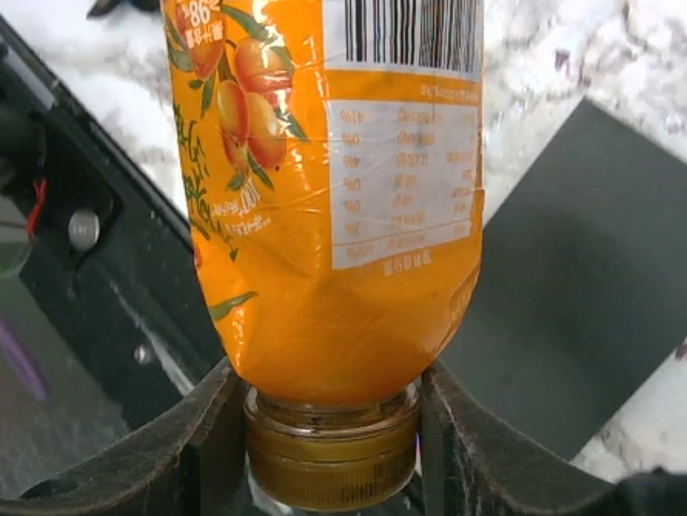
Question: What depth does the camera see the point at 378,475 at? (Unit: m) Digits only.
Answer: 0.119

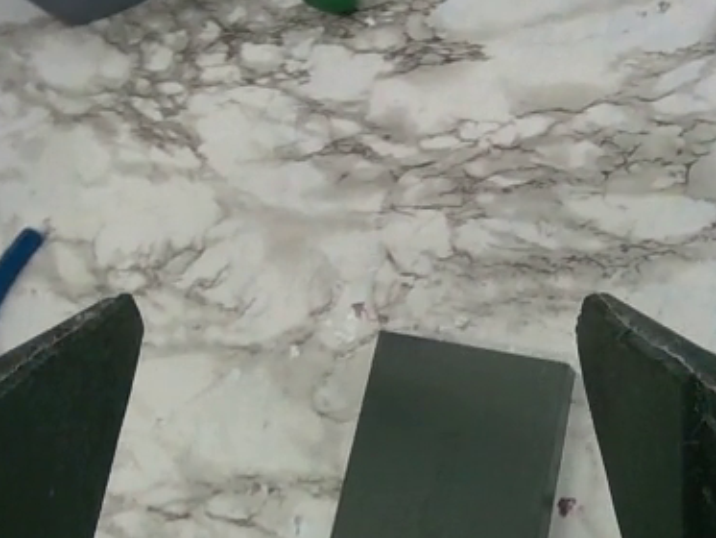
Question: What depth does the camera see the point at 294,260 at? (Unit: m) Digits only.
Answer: 0.462

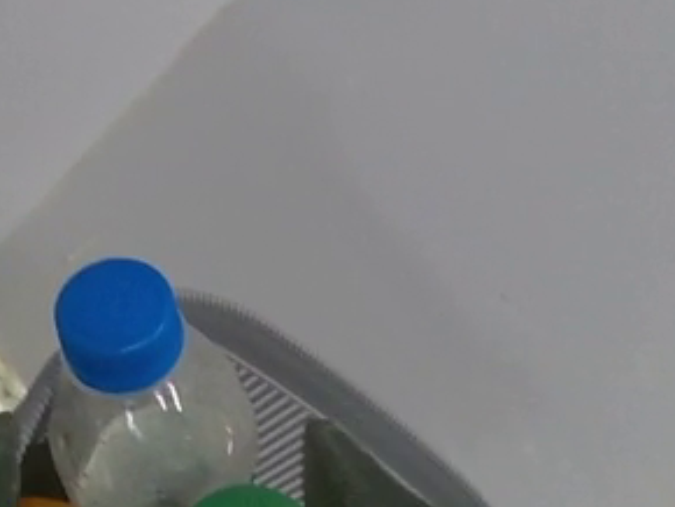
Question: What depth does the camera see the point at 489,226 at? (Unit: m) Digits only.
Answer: 0.460

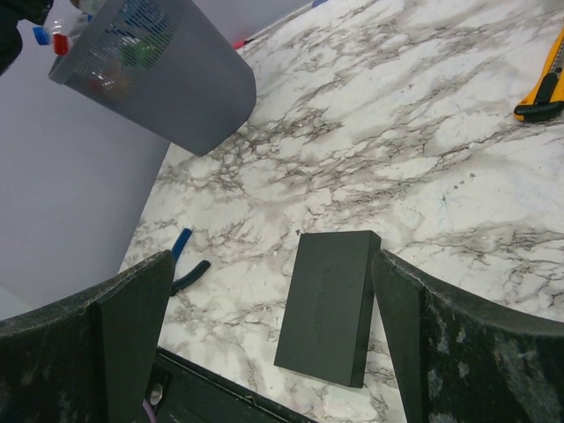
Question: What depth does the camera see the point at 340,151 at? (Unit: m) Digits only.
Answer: 0.488

